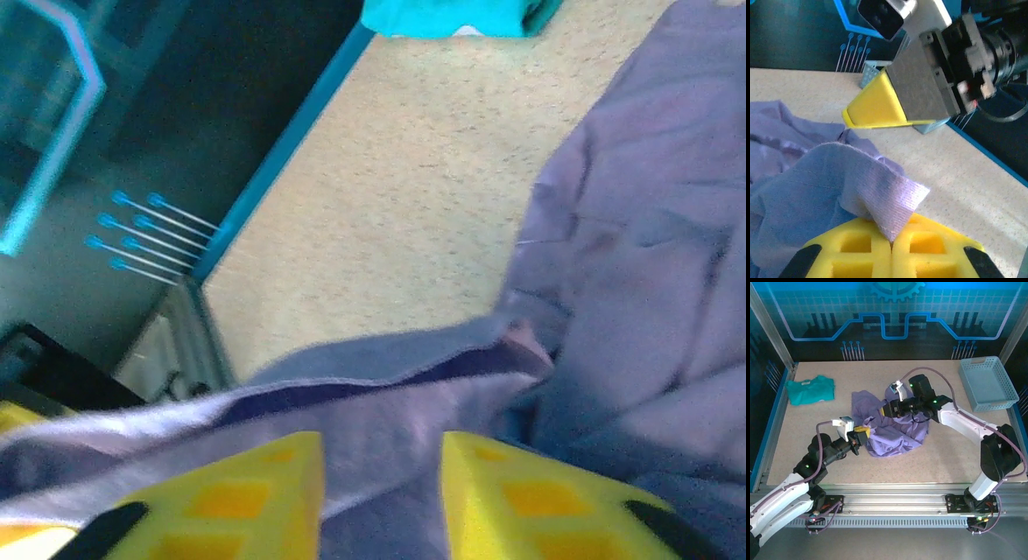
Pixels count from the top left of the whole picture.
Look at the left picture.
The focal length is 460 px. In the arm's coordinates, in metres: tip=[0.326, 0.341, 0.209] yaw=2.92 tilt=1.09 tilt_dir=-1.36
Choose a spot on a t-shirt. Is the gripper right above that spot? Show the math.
T-shirt: pixel (653, 293)
Going straight down, the gripper lands at: (628, 490)
Offset right in the image ≈ 0.040 m
Offset up in the image ≈ 0.082 m
Image right, in the arm's axes = (cos(yaw), sin(yaw)) = (cos(2.92), sin(2.92)) = (-0.976, 0.220)
Image up, in the arm's axes = (-sin(yaw), cos(yaw)) = (-0.220, -0.976)
Move = offset right × image right + offset up × image up = 0.040 × (-0.976, 0.220) + 0.082 × (-0.220, -0.976) = (-0.057, -0.071) m
New position = tip + move = (0.326, 0.341) + (-0.057, -0.071) = (0.269, 0.270) m
Length of the move = √((-0.057)² + (-0.071)²) = 0.091 m
Lined up (within 0.02 m)? 0.091 ≥ 0.02, so no
